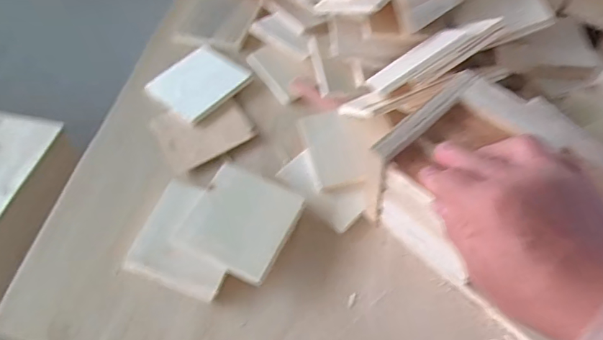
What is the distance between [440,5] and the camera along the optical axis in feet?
1.689

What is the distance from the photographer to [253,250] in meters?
0.429

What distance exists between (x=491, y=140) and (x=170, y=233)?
0.295m

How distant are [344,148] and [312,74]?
0.372 feet

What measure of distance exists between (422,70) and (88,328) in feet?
1.251

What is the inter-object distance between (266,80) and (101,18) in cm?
202.2

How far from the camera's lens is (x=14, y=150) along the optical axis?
1.135m

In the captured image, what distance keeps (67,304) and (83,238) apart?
6.2cm

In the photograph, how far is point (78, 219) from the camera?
1.531 feet

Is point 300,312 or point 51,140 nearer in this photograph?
point 300,312

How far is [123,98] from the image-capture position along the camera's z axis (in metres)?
0.575

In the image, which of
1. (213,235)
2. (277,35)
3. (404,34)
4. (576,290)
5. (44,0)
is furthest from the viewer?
(44,0)

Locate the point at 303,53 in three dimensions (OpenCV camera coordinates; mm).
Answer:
(2, -138, 568)

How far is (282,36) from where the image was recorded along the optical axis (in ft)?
1.923

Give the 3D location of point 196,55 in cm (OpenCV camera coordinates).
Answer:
(-13.6, -14.8, 61.5)

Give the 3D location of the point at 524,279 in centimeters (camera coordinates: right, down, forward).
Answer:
(12.4, 6.1, 26.7)

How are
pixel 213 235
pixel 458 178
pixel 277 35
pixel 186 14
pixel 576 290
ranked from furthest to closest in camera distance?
pixel 186 14
pixel 277 35
pixel 213 235
pixel 458 178
pixel 576 290

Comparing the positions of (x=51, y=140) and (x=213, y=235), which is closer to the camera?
(x=213, y=235)

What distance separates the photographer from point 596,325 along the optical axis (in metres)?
0.244

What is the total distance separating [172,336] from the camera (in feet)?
1.376

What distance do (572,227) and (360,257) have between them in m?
0.204

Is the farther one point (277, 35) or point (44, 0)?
point (44, 0)

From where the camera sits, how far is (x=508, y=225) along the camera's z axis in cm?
27.2
